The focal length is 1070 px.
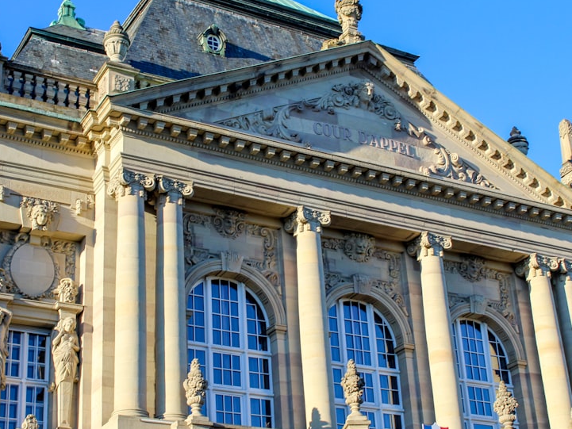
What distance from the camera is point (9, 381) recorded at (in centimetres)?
2121

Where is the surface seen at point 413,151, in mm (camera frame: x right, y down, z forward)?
(3179, -1560, 26709)

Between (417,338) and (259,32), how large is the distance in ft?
33.2

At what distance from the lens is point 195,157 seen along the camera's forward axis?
23364 millimetres

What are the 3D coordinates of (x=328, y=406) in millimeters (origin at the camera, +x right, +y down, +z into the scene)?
(867, 3958, 21998)

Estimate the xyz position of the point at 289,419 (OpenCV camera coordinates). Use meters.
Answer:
(0.08, 4.35, 22.66)

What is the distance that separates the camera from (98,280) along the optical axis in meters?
22.0

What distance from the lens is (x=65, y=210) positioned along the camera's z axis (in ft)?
74.8

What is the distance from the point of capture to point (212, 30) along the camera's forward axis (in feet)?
93.4

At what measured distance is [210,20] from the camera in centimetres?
2923

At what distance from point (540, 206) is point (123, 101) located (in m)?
11.1

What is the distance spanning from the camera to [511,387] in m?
26.7

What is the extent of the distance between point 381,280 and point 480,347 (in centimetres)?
339

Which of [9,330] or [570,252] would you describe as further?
[570,252]

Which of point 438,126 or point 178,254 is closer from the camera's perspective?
point 178,254

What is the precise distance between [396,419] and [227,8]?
12.5 metres

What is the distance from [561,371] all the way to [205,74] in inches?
447

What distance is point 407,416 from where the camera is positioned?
24.5 m

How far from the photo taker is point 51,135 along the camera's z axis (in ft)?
75.1

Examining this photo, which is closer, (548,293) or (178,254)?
(178,254)

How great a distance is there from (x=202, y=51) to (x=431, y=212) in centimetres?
737
